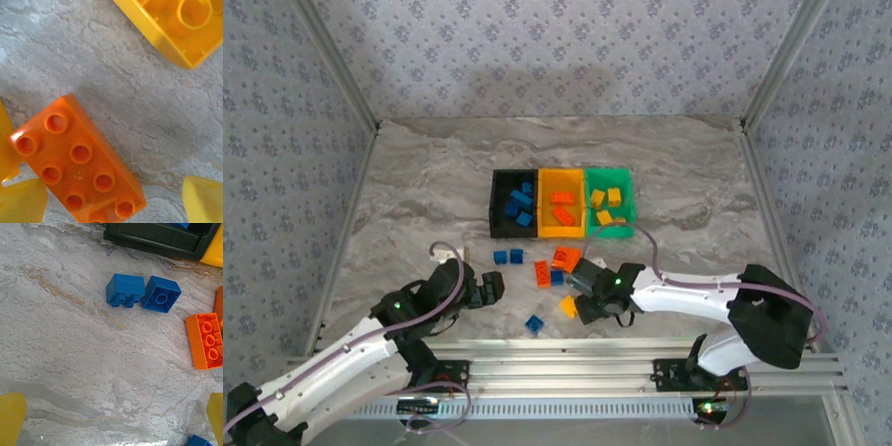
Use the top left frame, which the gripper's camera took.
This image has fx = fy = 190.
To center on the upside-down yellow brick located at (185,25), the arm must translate right.
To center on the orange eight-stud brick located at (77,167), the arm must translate left.
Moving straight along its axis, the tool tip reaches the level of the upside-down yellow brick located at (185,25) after 0.01 m.
